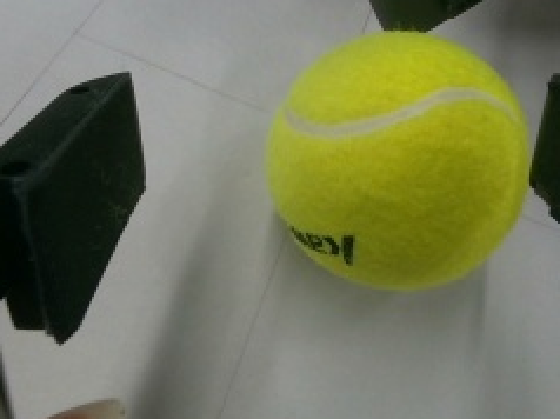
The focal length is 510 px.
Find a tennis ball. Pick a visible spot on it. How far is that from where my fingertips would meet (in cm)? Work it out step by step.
Where the fingertips would meet: at (328, 126), depth ~ 10.8 cm
Tennis ball: at (401, 158), depth ~ 10.4 cm
Ahead = object depth - fingertip depth = 10.4 - 10.8 = -0.4 cm
Right of the fingertips ~ 1.5 cm
Down from the fingertips ~ 0.7 cm
Total distance = sqrt(ahead**2 + right**2 + down**2) = sqrt((-0.4)**2 + 1.5**2 + 0.7**2) = 1.7 cm
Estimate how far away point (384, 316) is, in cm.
15.0
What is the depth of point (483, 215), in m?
0.109
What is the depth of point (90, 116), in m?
0.084
